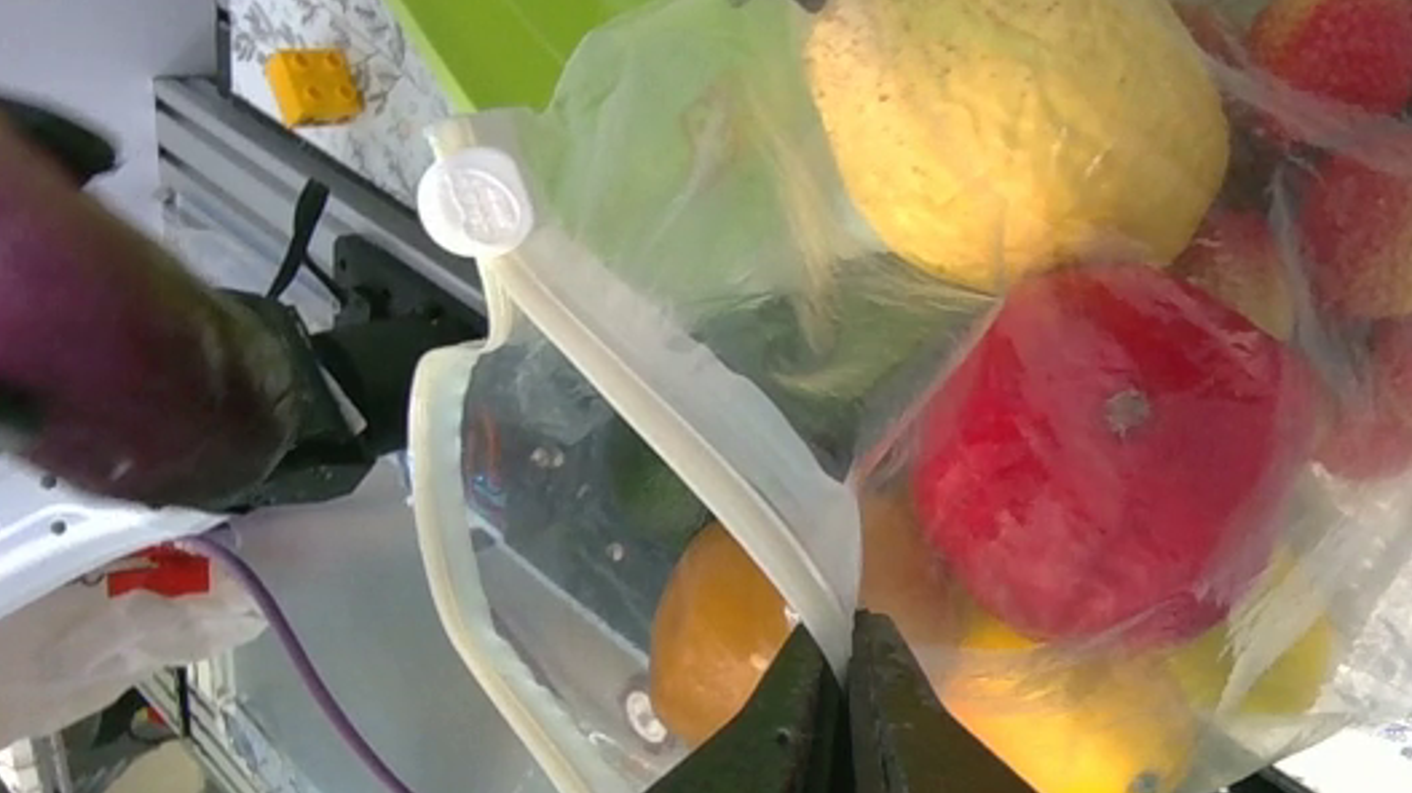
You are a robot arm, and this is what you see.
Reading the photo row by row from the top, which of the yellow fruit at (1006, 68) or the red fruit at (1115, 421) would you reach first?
The yellow fruit.

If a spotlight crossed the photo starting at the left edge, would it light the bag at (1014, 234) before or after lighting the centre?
After.

